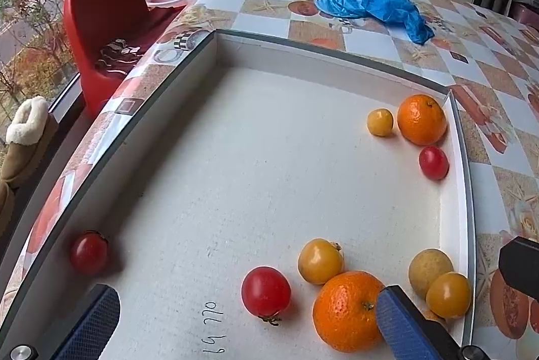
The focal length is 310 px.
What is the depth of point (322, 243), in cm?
14.9
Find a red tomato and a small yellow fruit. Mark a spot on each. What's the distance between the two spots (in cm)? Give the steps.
Red tomato: at (266, 291), depth: about 13.4 cm
Small yellow fruit: at (320, 260), depth: about 14.5 cm
Difference across the image: about 2.9 cm
Depth difference = 14.5 - 13.4 = 1.1 cm
Distance = sqrt(difference across the image^2 + depth difference^2) = sqrt(2.9^2 + 1.1^2) = 3.1 cm
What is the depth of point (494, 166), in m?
0.204
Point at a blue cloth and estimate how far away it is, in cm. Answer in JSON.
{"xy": [376, 3], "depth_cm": 32.8}
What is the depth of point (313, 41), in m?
0.303
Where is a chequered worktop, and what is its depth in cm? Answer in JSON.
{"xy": [512, 185], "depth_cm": 19.4}
